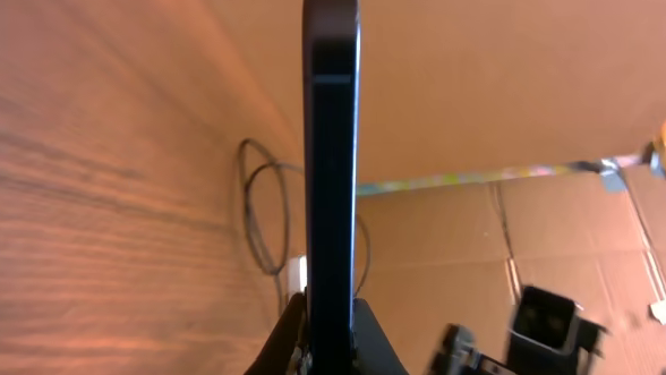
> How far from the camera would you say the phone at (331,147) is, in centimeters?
6.3 cm
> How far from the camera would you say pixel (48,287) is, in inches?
8.4 in
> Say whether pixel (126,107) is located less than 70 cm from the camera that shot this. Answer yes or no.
yes
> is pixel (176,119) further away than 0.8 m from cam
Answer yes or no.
no
